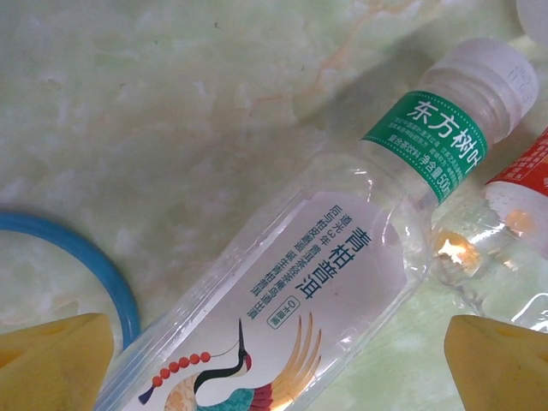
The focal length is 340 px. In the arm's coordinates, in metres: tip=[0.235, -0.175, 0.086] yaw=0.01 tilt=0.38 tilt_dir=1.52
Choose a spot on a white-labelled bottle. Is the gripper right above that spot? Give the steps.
White-labelled bottle: at (326, 261)
Where the gripper would land: (277, 292)
Error right in the picture: about 0.015 m
Error up in the picture: about 0.010 m
Picture right, in the arm's axes = (cos(yaw), sin(yaw)) = (cos(0.01), sin(0.01)) = (1.000, 0.010)
Picture up, in the arm's axes = (-sin(yaw), cos(yaw)) = (-0.010, 1.000)
Move = error right * picture right + error up * picture up = 0.015 * (1.000, 0.010) + 0.010 * (-0.010, 1.000) = (0.015, 0.010) m
New position = tip + move = (0.235, -0.175) + (0.015, 0.010) = (0.250, -0.165) m
Length of the move = sqrt(0.015^2 + 0.010^2) = 0.018 m
Lined up (within 0.02 m)? 0.018 < 0.02, so yes
